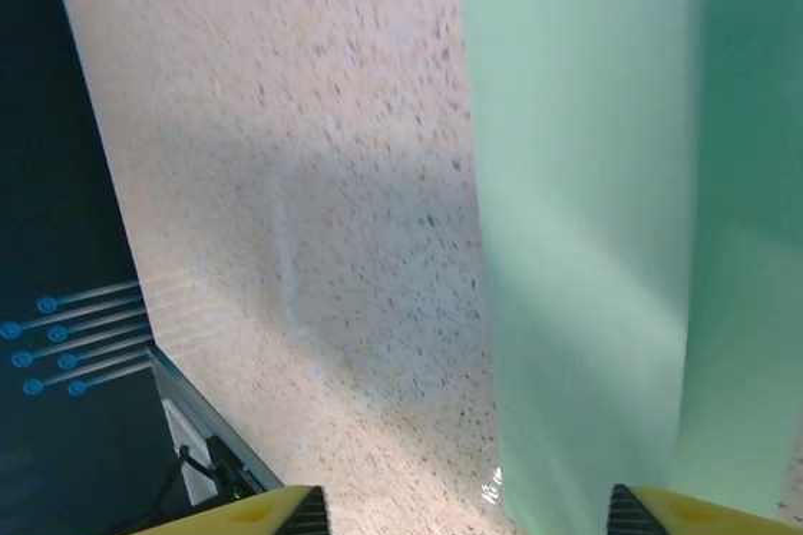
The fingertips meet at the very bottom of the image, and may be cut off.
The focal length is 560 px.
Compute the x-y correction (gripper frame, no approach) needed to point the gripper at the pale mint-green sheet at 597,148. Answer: 3.5 cm right and 4.3 cm up.
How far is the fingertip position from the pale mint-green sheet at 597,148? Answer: 10.1 cm.
